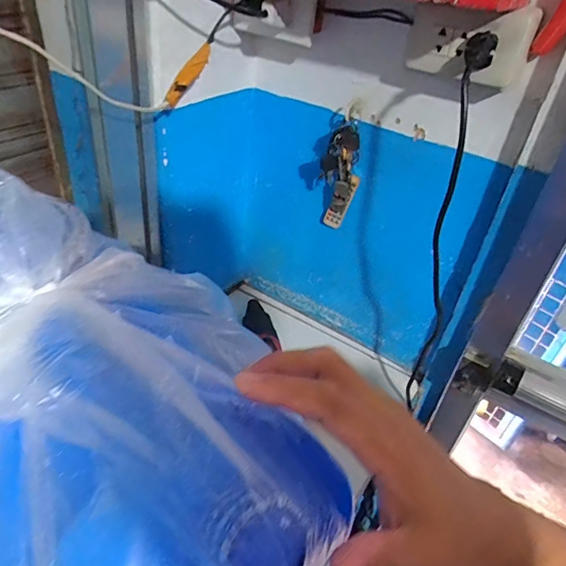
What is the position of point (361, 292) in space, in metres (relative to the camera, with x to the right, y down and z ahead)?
(0.140, 0.018, 0.814)

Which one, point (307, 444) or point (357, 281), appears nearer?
point (307, 444)

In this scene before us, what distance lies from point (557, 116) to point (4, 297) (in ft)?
1.888

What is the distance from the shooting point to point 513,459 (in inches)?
74.58

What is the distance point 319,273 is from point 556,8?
20.07 inches

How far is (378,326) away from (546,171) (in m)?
0.386

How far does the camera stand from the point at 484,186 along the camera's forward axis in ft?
1.939

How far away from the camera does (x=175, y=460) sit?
0.175 m

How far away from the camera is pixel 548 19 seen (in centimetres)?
48.9

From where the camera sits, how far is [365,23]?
580mm

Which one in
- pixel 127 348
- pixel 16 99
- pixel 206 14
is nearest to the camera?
pixel 127 348

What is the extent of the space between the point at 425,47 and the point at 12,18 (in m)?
0.595

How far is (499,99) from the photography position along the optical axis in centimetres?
54.6

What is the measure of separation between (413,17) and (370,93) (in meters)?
0.115

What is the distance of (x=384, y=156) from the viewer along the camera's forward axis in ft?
2.136

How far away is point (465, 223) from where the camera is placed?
24.91 inches

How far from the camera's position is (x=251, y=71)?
2.289ft

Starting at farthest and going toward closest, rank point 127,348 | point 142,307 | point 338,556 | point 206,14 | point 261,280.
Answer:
point 261,280 > point 206,14 > point 142,307 > point 127,348 > point 338,556

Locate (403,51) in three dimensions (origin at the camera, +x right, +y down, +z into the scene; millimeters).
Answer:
(147, -283, 557)

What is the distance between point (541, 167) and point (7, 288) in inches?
21.23

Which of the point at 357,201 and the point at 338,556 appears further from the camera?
the point at 357,201

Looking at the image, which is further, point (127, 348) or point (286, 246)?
point (286, 246)

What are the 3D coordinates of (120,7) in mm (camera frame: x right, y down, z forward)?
(-180, -306, 508)
